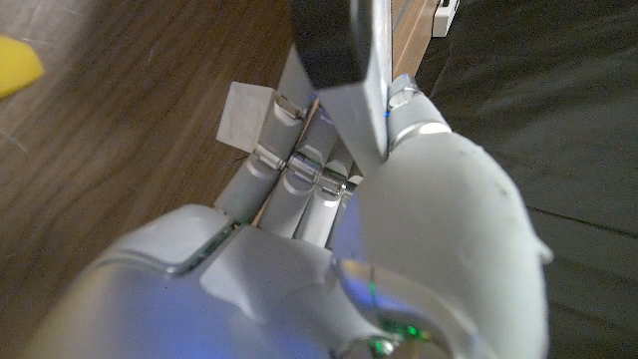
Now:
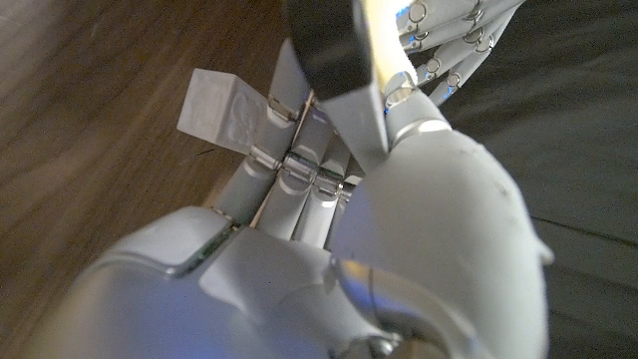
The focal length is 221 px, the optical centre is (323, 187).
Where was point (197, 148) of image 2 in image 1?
[233, 156]
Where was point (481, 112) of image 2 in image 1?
[504, 107]
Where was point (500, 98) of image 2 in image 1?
[525, 92]
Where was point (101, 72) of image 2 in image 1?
[156, 92]
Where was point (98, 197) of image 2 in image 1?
[152, 205]
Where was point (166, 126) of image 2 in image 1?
[208, 137]
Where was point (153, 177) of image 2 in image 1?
[195, 184]
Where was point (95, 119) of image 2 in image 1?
[150, 134]
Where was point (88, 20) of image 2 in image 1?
[146, 46]
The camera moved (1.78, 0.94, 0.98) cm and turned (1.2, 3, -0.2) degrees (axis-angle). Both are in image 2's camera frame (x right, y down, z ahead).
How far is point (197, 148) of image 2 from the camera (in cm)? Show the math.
Match in image 1: (233, 156)
Lens distortion: small
With the camera's turn undone = (233, 156) rotated by (-1.2, -3, 0.2) degrees = (220, 160)
Parallax in x = 220 − 197 = 23 px
Pixels from centre = 220 − 323 = -103 px
Depth = (focal length × move right − pixels from centre × move ahead) / parallax = (221 × 1.78 − (-103) × 0.98) / 23 = (393.38 − (-100.94)) / 23 = 494.32 / 23 = 21.5 cm
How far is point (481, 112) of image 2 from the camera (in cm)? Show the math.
Match in image 1: (504, 107)
Lens distortion: small, but non-square pixels can throw off triangulation
Estimated depth ≈ 62.5 cm
